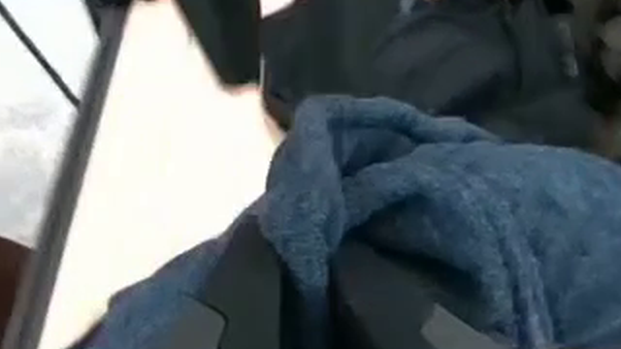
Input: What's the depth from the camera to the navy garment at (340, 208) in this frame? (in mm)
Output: Roughly 95 mm from the viewpoint.
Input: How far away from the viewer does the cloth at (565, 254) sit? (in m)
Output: 0.108 m from the camera.
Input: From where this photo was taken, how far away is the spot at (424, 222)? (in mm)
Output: I'd estimate 102 mm.
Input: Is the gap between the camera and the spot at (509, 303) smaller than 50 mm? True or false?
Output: false
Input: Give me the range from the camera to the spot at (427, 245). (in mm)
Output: 101 mm from the camera.
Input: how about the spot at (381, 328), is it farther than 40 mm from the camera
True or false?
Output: true
